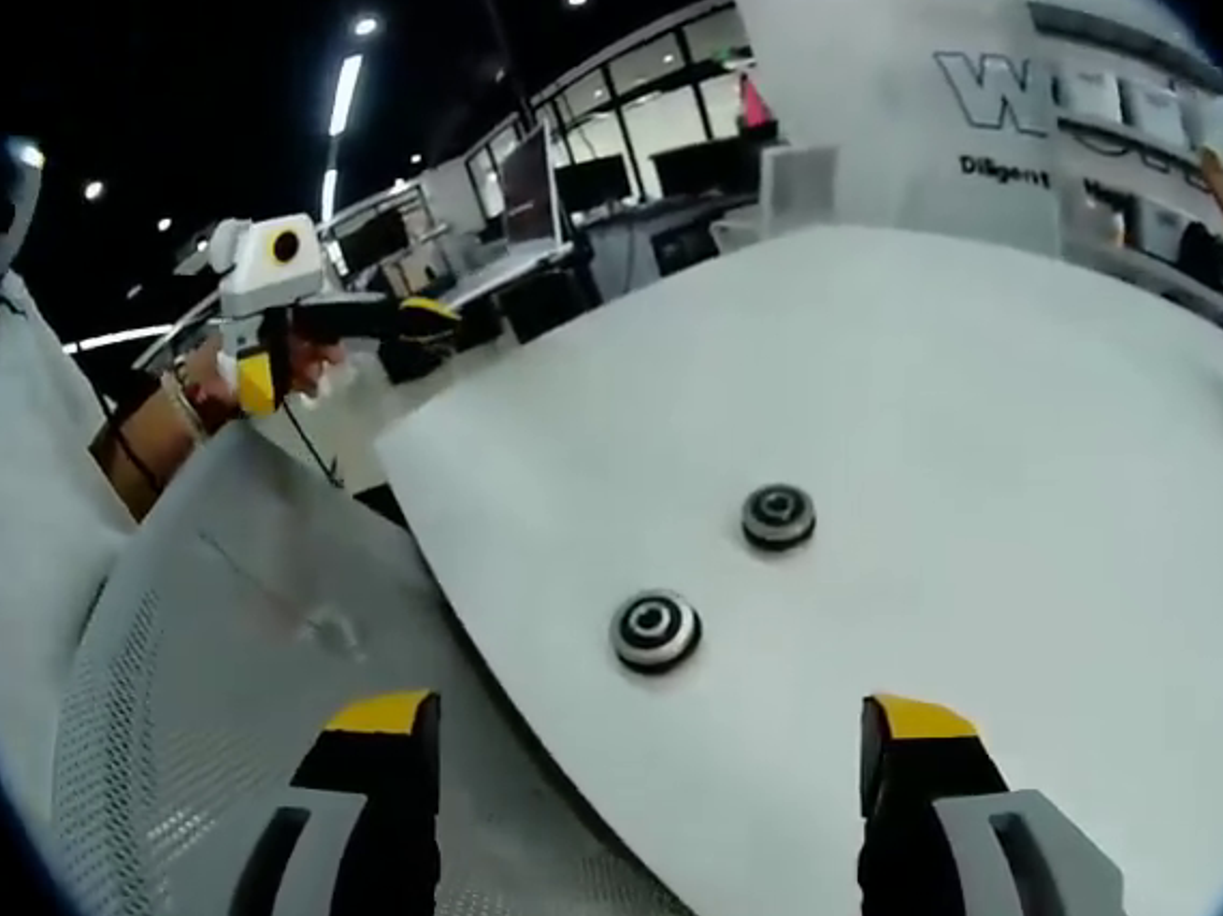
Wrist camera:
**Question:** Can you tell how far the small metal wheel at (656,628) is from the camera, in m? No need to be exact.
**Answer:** Maybe 0.20 metres.

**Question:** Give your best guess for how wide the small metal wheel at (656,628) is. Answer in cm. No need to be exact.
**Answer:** The small metal wheel at (656,628): about 4 centimetres.

